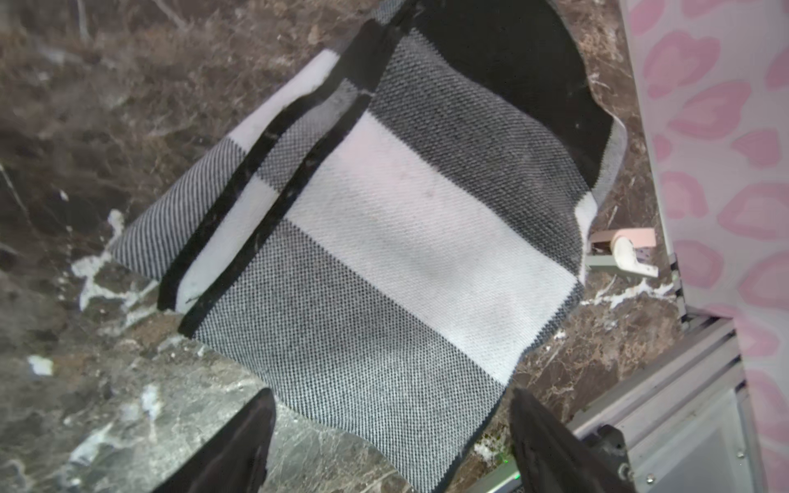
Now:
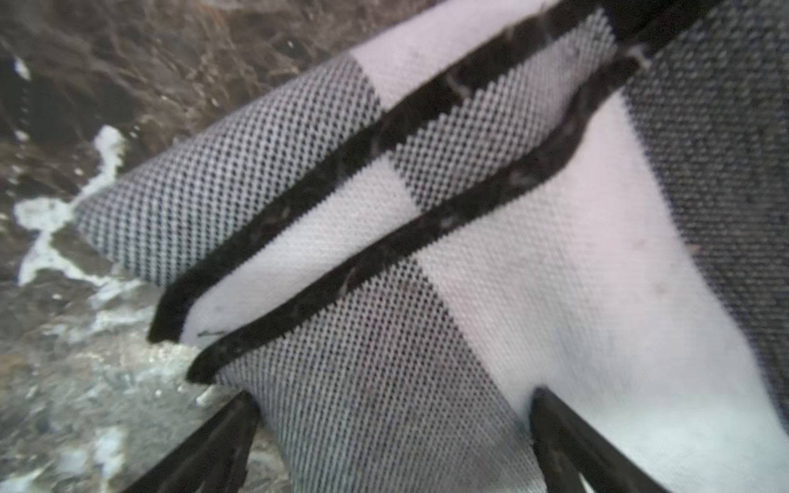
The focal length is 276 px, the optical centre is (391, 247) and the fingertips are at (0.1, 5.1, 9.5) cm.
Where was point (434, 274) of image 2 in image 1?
[298, 222]
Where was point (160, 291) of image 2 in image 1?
[159, 284]
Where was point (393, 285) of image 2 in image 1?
[281, 236]
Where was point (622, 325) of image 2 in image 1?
[405, 216]
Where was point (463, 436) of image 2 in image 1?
[347, 307]
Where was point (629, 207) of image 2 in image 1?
[392, 160]
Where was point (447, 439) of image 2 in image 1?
[338, 311]
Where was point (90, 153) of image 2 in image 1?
[106, 227]
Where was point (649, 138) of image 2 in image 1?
[392, 126]
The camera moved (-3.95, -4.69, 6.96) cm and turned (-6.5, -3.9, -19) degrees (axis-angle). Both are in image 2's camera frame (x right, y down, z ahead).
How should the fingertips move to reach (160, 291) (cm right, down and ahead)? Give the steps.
Same point in image 1: (159, 284)
Lens distortion: small
With the camera's turn undone = (159, 284) rotated by (6.5, 3.9, 19) degrees = (193, 181)
Disparity in y = 181 − 291 = -110 px
Pixels from centre = 181 − 247 = -66 px
Depth = (focal length × move down − pixels from centre × move ahead) / disparity = (276 × (-4.69) − (-66) × 6.96) / (-110) = (-1294.44 − (-459.36)) / (-110) = -835.08 / (-110) = 7.6 cm
Right of the camera = (x − centre x) × depth / focal length = (160 − 391) × 7.6 / 276 = -6.4 cm
Down from the camera = (y − centre y) × depth / focal length = (291 − 247) × 7.6 / 276 = 1.2 cm
From the fingertips = (right, down, depth) − fingertips = (-6.4, 1.2, 7.6) − (0.1, 5.1, 9.5) = (-6.5, -3.9, -1.9) cm
Between the fingers? no
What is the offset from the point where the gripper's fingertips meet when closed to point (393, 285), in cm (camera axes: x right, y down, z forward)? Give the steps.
Same point in image 1: (281, 236)
Lens distortion: small
With the camera's turn undone = (281, 236) rotated by (6.5, 3.9, 19) degrees = (315, 173)
Disparity in y = 173 − 285 = -112 px
Pixels from centre = 173 − 247 = -74 px
Depth = (focal length × move down − pixels from centre × move ahead) / disparity = (276 × (-4.69) − (-74) × 6.96) / (-112) = (-1294.44 − (-515.04)) / (-112) = -779.4 / (-112) = 7.0 cm
Right of the camera = (x − centre x) × depth / focal length = (393 − 391) × 7.0 / 276 = 0.1 cm
Down from the camera = (y − centre y) × depth / focal length = (285 − 247) × 7.0 / 276 = 1.0 cm
From the fingertips = (right, down, depth) − fingertips = (0.1, 1.0, 7.0) − (0.1, 5.1, 9.5) = (0.0, -4.1, -2.5) cm
Between the fingers? no
